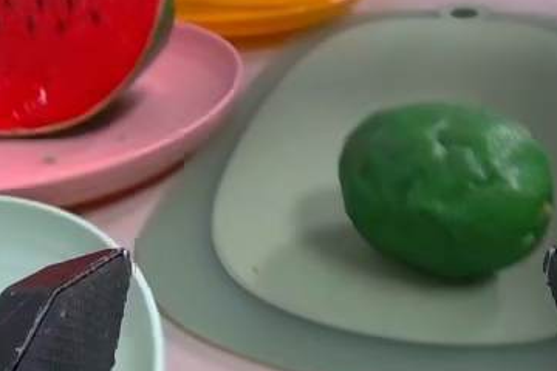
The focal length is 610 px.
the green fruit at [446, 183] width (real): 6.4 centimetres
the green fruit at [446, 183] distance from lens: 17.2 centimetres
